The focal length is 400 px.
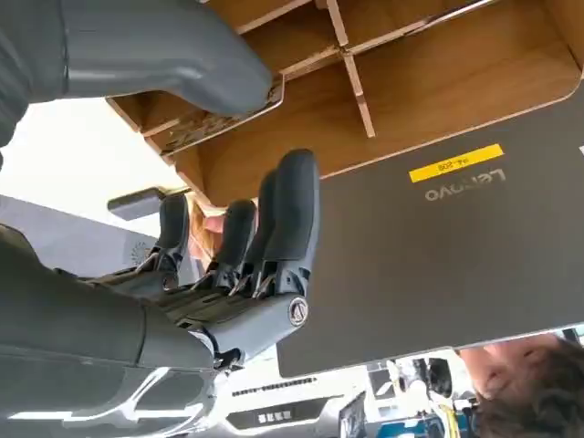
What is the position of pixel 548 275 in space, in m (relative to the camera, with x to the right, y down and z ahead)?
(0.174, 0.038, 0.277)

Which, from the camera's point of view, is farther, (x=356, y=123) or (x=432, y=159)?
(x=432, y=159)

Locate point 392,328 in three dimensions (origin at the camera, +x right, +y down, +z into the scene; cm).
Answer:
(7.5, 8.2, 29.8)

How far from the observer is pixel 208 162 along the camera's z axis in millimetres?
232

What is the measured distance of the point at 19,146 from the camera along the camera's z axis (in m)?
0.340

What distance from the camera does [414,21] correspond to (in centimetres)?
15.7

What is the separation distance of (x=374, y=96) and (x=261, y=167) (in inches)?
2.82

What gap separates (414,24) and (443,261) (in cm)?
19.8

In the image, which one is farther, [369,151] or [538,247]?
[538,247]

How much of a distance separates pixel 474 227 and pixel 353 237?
94mm

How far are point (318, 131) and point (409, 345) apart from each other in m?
0.171

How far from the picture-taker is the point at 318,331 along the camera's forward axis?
31.8cm

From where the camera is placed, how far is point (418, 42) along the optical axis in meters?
0.216

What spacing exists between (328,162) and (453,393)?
2028 millimetres

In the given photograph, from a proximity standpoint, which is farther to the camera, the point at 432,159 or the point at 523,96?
the point at 432,159

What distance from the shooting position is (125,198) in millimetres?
511

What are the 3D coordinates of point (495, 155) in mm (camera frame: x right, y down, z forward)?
(165, -52, 331)

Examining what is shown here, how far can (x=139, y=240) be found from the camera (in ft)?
5.125

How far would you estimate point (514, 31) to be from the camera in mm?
203

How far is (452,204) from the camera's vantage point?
12.84 inches
